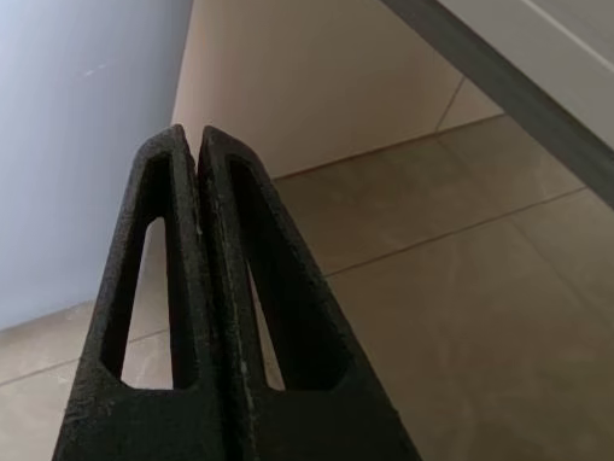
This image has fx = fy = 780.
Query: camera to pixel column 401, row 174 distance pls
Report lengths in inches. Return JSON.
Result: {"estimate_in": 61.8}
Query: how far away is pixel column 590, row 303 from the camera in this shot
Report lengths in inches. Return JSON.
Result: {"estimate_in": 59.8}
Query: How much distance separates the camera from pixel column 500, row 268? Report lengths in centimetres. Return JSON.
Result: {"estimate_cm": 150.1}
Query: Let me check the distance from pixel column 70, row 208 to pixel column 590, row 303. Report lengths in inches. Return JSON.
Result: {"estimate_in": 37.9}
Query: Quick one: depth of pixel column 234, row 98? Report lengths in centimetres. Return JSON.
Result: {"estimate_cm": 113.9}
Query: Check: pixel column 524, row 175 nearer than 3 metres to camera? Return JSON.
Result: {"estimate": true}
